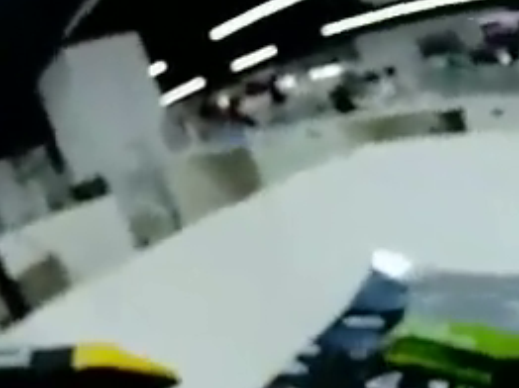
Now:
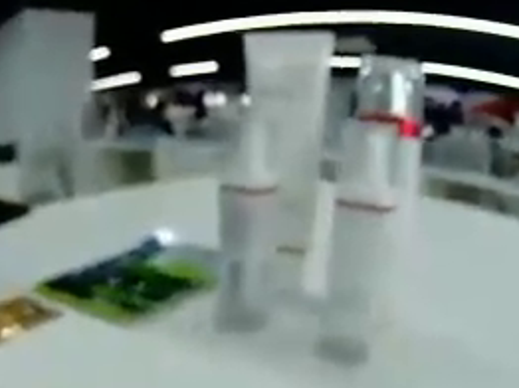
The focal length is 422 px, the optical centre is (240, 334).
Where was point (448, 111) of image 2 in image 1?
[517, 33]
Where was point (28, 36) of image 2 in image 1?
[77, 72]
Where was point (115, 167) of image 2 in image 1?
[213, 172]
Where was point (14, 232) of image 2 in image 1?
[152, 291]
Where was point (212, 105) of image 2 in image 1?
[286, 88]
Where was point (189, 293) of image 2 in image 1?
out of view
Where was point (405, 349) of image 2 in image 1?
out of view
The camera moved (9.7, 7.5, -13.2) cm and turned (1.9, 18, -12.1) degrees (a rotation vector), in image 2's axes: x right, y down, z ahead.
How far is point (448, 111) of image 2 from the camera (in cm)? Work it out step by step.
Same point in image 1: (517, 33)
Lens distortion: too large to triangulate
Depth ~ 370.6 cm
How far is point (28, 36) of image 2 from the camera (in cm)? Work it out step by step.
Same point in image 1: (77, 72)
Lens distortion: too large to triangulate
Depth ~ 290.3 cm
